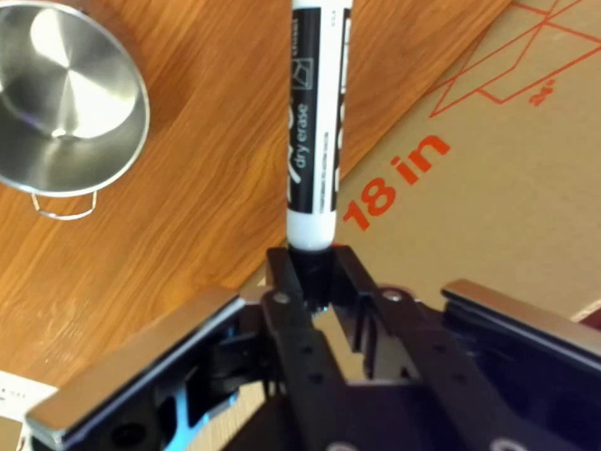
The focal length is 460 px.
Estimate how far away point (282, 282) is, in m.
0.135
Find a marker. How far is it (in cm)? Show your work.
Position in the image: (315, 99)
Edges: (288, 124), (342, 126)
Size in pixels = sqrt((342 - 288)**2 + (126 - 124)**2) = 54 px
Real size ~ 1.7 cm
Distance = focal length * real size / size in pixels = 460 * 1.7 / 54 = 14.5 cm
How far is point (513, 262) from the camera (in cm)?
22.1
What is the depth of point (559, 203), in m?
0.213
